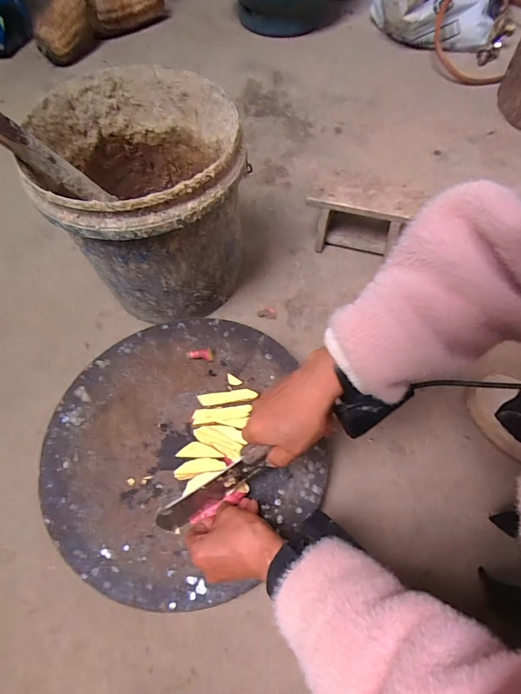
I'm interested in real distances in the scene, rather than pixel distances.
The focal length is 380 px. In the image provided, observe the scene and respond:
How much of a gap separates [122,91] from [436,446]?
2.141 feet

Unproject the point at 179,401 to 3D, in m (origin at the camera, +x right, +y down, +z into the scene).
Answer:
(-0.110, 0.074, 0.526)

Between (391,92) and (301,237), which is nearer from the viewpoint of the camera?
(301,237)

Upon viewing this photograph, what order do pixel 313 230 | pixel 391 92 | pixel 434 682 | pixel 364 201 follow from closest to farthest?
1. pixel 434 682
2. pixel 364 201
3. pixel 313 230
4. pixel 391 92

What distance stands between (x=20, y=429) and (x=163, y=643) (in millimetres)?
333

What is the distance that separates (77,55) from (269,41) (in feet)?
1.606

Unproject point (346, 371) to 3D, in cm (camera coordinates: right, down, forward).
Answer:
(6.9, 2.0, 30.9)

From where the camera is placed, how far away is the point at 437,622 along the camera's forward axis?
247 mm

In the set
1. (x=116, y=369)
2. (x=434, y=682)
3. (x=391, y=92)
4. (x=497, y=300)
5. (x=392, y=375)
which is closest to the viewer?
(x=434, y=682)

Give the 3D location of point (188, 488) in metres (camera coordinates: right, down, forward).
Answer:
(-0.086, 0.170, 0.459)

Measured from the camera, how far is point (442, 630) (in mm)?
241

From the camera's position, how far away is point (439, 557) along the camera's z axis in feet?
1.510

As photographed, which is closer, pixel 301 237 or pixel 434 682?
pixel 434 682

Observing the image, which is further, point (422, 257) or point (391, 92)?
point (391, 92)

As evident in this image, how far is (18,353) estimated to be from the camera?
60.8 cm

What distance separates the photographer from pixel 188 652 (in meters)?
0.427

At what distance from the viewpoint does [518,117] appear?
842 mm

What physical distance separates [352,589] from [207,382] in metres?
0.319

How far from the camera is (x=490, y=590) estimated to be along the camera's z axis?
17.17 inches

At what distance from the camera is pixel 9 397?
569 millimetres

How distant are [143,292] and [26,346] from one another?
0.235m

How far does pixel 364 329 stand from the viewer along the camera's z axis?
305 millimetres

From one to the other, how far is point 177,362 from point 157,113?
14.05 inches
